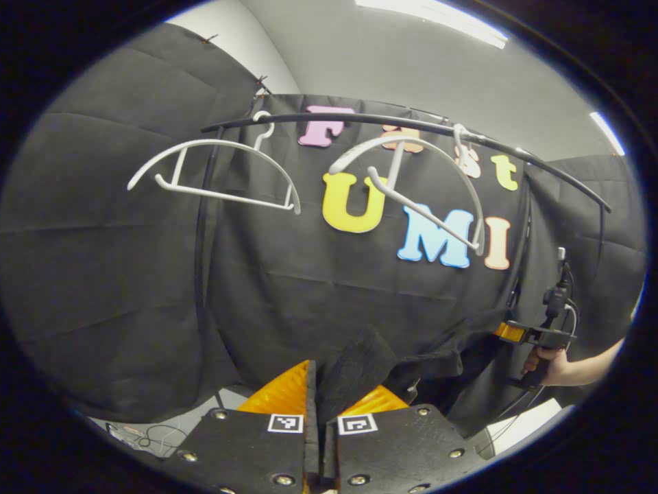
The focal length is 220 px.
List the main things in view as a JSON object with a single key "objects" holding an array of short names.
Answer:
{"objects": ["hangers", "rail", "colored letters", "black curtains", "gripper jaws", "handheld device", "hand", "ceiling lights", "dark cloth"]}
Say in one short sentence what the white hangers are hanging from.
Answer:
The white hangers are hanging from a black rail.
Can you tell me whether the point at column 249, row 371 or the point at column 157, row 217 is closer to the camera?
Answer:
the point at column 157, row 217
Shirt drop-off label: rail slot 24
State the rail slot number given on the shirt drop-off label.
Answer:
Rail slot 24
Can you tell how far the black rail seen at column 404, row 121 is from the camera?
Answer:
27 centimetres
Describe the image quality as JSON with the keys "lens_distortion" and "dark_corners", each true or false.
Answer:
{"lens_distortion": true, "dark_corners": true}
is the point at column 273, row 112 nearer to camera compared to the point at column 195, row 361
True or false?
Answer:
false
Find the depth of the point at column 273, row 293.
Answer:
100 centimetres
